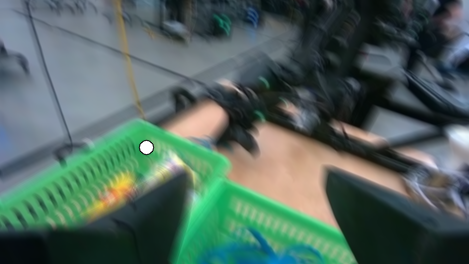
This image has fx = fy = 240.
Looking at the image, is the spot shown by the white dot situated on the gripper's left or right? The answer is left.
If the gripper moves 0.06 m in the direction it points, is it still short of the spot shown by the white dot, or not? yes
